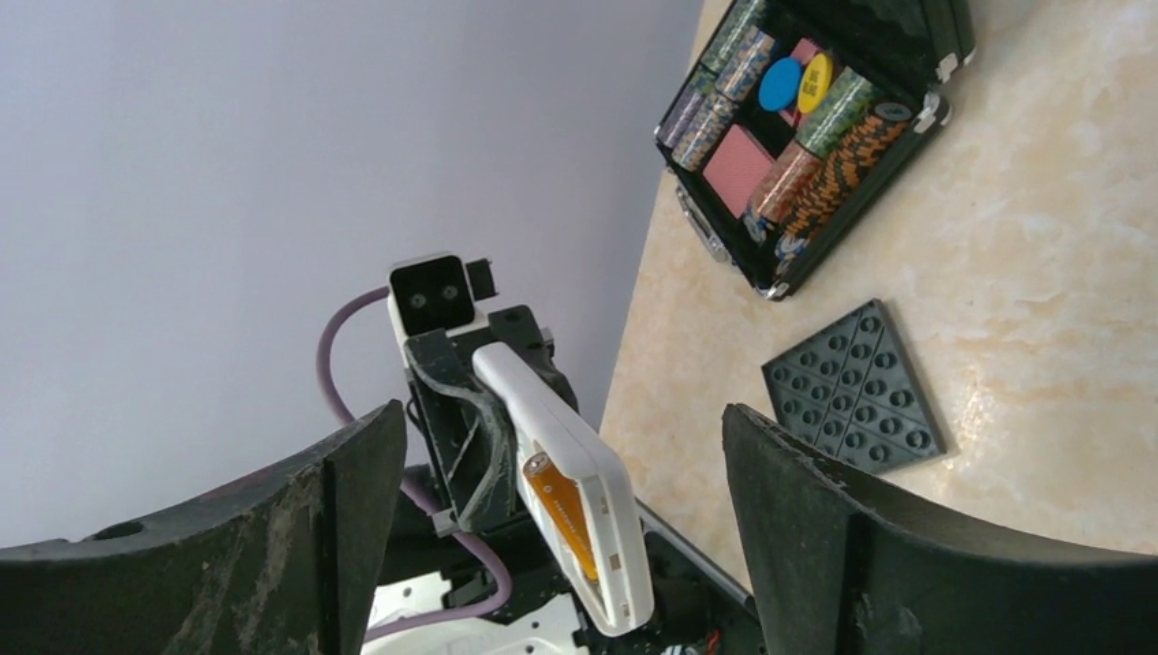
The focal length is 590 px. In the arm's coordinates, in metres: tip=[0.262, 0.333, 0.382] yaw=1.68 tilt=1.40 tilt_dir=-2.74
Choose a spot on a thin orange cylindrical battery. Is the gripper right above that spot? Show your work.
Thin orange cylindrical battery: at (556, 490)
Where the gripper would land: (1136, 492)
Gap right in the image ~ -0.015 m
Gap up in the image ~ -0.017 m
Image right, in the arm's axes = (cos(yaw), sin(yaw)) = (cos(1.68), sin(1.68)) = (-0.109, 0.994)
Image up, in the arm's axes = (-sin(yaw), cos(yaw)) = (-0.994, -0.109)
Move = gap right * image right + gap up * image up = -0.015 * (-0.109, 0.994) + (-0.017) * (-0.994, -0.109) = (0.019, -0.013) m
Goal = tip + move = (0.262, 0.333) + (0.019, -0.013) = (0.281, 0.320) m
Length of the move = sqrt(0.019**2 + (-0.013)**2) = 0.023 m
Lined up (within 0.02 m)? 0.023 >= 0.02, so no
